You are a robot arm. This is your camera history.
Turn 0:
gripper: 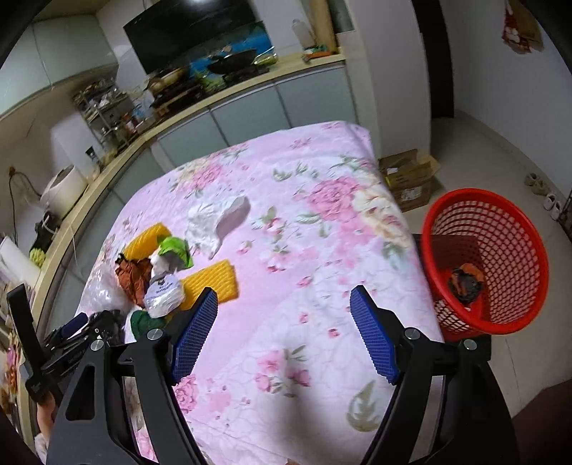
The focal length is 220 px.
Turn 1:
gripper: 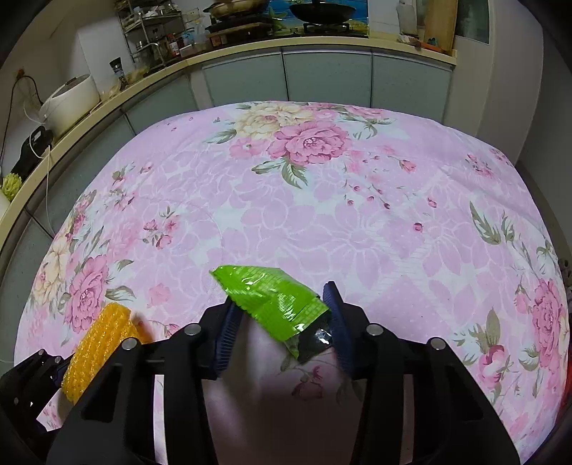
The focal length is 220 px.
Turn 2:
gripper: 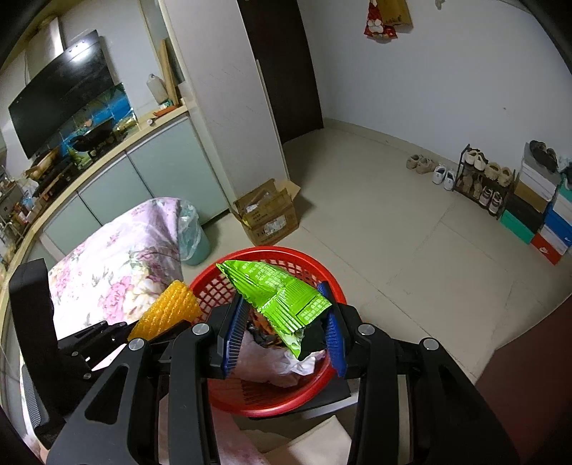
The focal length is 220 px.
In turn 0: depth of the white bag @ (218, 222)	0.287 metres.
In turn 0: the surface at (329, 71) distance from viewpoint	0.868 metres.
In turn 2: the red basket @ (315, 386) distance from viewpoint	0.160 metres.
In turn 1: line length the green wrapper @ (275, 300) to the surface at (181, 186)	0.160 metres.
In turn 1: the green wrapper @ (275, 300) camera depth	0.096 metres.
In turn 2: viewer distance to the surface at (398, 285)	0.857 metres.
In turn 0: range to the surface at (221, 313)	0.223 metres.
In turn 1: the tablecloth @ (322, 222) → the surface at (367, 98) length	0.896 metres.
